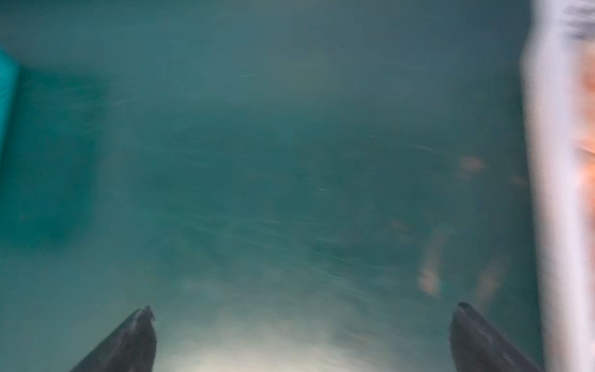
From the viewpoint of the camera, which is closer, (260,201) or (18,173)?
(260,201)

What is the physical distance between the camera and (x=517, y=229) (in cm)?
28.8

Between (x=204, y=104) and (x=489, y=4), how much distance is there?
304 mm

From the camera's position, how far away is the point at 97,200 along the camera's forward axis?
0.349 meters

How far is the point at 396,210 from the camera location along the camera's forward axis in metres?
0.303

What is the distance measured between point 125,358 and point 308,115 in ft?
0.870

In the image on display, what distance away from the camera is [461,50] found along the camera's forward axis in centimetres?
30.3

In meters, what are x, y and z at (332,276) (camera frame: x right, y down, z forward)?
(0.032, 0.077, 0.308)

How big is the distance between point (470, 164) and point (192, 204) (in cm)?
27.2

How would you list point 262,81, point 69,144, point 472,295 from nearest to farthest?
point 472,295
point 262,81
point 69,144

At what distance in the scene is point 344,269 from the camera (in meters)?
0.307

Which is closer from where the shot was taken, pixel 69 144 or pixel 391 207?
pixel 391 207

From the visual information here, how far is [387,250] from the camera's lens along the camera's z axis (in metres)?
0.303

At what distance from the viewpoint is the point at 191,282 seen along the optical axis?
1.075 ft

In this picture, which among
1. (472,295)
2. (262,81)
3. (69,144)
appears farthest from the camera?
(69,144)

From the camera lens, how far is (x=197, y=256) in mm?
328

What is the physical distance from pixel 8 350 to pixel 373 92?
0.456m

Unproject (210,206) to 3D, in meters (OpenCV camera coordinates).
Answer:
(-0.089, 0.018, 0.329)

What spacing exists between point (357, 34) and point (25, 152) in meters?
0.400

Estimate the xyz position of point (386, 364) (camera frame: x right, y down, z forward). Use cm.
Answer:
(7.7, 14.3, 29.8)

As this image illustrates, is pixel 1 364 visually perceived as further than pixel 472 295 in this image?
Yes

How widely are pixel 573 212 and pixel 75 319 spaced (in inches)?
17.23

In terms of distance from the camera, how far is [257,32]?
0.334 meters
